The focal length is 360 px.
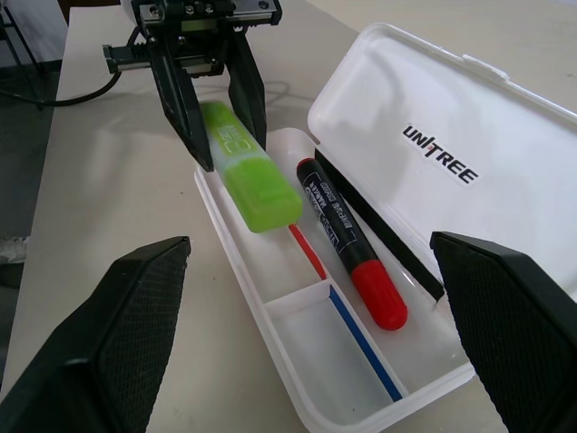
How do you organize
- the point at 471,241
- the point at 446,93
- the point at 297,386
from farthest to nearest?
the point at 446,93
the point at 297,386
the point at 471,241

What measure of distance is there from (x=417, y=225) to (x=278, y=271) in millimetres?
82

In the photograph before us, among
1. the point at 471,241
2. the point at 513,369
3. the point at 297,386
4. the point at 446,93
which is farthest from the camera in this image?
the point at 446,93

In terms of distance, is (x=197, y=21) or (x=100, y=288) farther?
(x=197, y=21)

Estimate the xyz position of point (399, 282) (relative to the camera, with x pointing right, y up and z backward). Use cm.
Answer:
(6.0, -3.6, -19.4)

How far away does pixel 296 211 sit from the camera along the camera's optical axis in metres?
0.181

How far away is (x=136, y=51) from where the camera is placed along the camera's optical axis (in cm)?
19.6

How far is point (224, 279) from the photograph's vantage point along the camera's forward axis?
19.9 cm

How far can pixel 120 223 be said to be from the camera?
0.226 metres

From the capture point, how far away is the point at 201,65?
223 millimetres

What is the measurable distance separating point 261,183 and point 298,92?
0.666ft

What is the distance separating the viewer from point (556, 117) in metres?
0.158

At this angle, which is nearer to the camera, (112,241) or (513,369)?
(513,369)

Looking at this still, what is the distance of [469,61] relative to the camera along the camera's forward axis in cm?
18.3

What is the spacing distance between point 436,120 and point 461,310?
141 mm

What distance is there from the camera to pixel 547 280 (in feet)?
0.225

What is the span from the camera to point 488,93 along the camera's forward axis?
0.183 meters

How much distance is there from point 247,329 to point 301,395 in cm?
4.4

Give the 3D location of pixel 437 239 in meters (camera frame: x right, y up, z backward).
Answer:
(0.042, -0.006, -0.101)

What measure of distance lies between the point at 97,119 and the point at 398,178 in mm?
265

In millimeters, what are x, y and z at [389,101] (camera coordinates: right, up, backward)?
(63, 71, -221)

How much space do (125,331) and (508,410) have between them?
2.89 inches

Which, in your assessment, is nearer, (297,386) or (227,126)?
(297,386)
